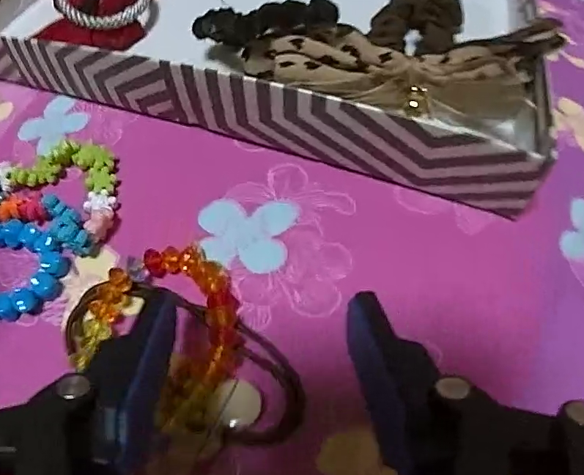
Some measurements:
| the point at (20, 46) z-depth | 0.169 metres |
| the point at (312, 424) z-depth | 0.124 metres |
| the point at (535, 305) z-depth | 0.141 metres |
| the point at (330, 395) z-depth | 0.129 metres |
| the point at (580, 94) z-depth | 0.197 metres |
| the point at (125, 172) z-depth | 0.171 metres |
